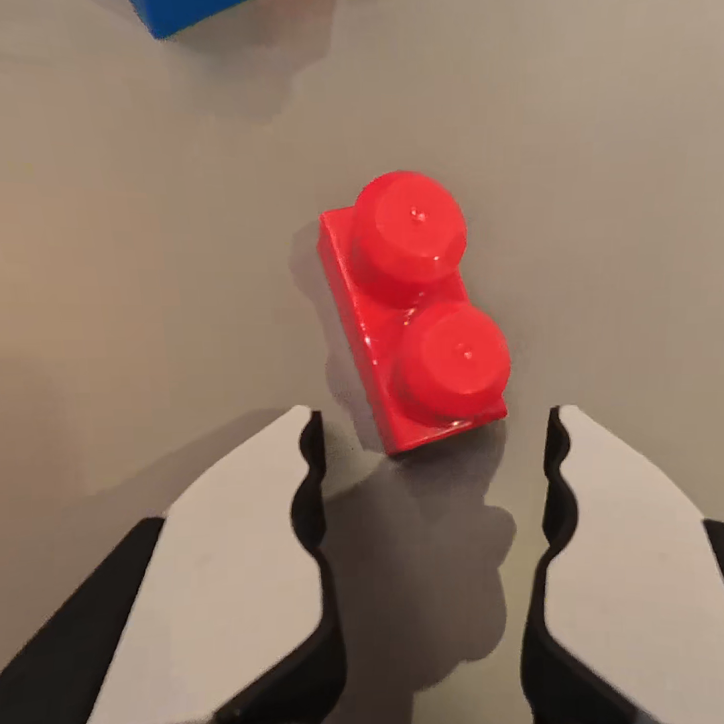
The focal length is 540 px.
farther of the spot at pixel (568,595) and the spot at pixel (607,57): the spot at pixel (607,57)
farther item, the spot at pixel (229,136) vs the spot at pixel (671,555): the spot at pixel (229,136)
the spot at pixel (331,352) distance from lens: 6.2 inches
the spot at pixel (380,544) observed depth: 5.7 inches
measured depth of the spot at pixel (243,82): 6.9 inches
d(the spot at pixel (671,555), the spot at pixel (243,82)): 6.5 inches
